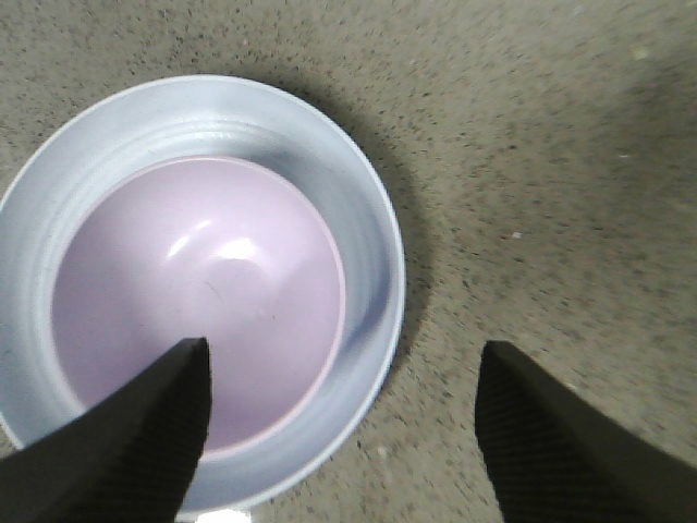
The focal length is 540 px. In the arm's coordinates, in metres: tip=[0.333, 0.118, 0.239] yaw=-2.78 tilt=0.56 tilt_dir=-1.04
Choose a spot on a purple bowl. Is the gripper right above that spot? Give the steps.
Purple bowl: at (209, 247)
Where the gripper would land: (370, 362)
Offset right in the image ≈ -0.084 m
Offset up in the image ≈ 0.055 m
Image right, in the arm's axes = (cos(yaw), sin(yaw)) = (cos(-2.78), sin(-2.78)) = (-0.935, -0.354)
Image up, in the arm's axes = (-sin(yaw), cos(yaw)) = (0.354, -0.935)
Move = offset right × image right + offset up × image up = -0.084 × (-0.935, -0.354) + 0.055 × (0.354, -0.935) = (0.098, -0.022) m
Goal = tip + move = (0.333, 0.118) + (0.098, -0.022) = (0.431, 0.096) m
Distance to move = √(0.098² + (-0.022)²) = 0.100 m
Lined up (within 0.02 m)? 0.100 ≥ 0.02, so no
